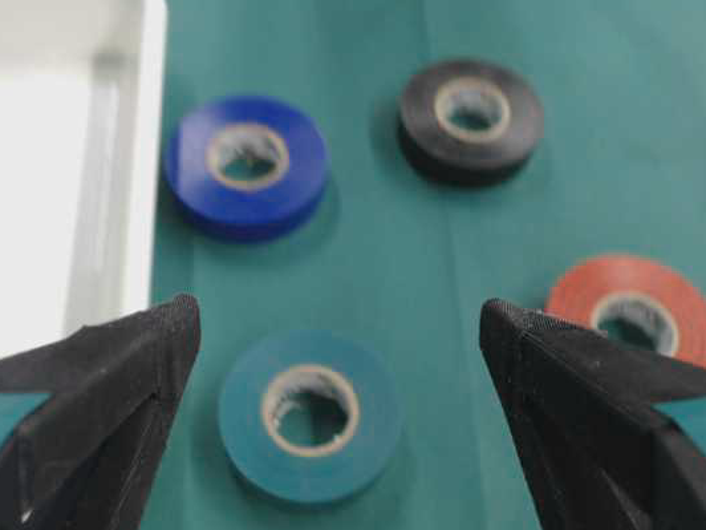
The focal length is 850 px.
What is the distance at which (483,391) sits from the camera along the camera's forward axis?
1.163 feet

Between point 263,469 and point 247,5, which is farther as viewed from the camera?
point 247,5

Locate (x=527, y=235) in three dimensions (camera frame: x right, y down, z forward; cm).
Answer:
(8.1, -1.4, 39.8)

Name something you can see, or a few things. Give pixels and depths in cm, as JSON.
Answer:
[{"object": "white case", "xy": [28, 168], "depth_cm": 39.4}, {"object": "teal roll", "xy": [308, 416], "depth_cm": 34.2}]

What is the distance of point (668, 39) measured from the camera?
475 millimetres

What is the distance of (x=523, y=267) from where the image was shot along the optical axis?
1.274 feet

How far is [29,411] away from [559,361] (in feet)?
0.244

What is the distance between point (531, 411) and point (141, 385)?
0.213 feet

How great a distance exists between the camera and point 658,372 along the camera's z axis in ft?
0.376

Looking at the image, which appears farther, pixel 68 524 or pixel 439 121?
pixel 439 121

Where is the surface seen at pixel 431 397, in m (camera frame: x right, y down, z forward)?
(0.033, 0.055, 0.351)

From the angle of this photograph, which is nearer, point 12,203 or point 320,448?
point 320,448

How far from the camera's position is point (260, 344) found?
0.338m

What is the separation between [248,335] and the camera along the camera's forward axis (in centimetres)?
35.8

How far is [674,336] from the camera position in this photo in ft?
1.163

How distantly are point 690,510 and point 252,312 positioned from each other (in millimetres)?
286

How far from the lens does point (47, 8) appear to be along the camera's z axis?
16.38 inches

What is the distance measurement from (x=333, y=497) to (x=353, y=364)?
5.4 cm
